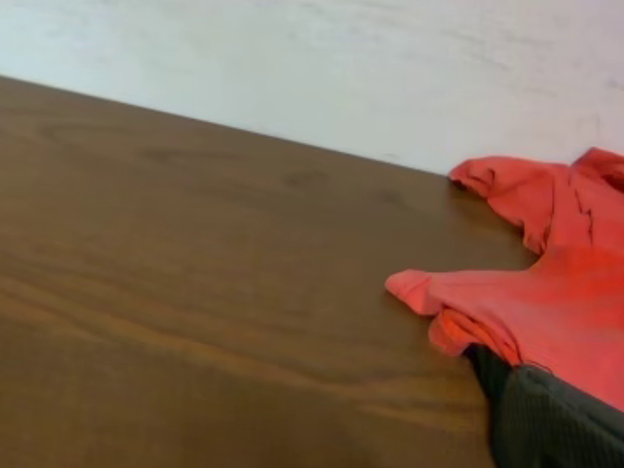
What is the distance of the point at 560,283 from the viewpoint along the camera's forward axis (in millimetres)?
470

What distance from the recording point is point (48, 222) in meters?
0.389

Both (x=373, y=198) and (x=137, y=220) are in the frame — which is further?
(x=373, y=198)

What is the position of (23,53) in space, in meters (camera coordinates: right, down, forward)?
(-0.315, -0.199, 0.572)

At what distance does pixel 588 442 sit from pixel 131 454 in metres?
0.232

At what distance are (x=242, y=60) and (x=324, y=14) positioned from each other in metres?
0.093

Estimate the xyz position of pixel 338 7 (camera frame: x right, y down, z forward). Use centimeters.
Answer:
(2.4, -21.8, 54.6)

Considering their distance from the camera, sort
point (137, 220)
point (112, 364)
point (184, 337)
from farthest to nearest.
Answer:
point (137, 220), point (184, 337), point (112, 364)

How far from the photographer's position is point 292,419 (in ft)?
1.009

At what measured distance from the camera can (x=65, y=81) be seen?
58.7cm

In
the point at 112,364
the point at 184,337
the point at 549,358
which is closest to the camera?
the point at 112,364

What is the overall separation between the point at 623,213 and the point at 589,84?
13.2 centimetres

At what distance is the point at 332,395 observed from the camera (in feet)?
1.083

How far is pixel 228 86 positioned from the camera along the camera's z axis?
1.929 feet

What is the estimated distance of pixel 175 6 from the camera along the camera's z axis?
545mm

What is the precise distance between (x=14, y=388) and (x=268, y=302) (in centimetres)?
16.7

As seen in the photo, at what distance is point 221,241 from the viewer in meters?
0.426

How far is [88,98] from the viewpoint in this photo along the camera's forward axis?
586 millimetres

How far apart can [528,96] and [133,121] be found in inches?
15.56

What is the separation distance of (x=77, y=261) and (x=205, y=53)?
0.295 metres

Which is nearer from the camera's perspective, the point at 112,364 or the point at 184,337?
the point at 112,364

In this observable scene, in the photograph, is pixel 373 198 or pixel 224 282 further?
pixel 373 198

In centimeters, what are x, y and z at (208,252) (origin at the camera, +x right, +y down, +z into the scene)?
(-7.6, 1.3, 41.1)
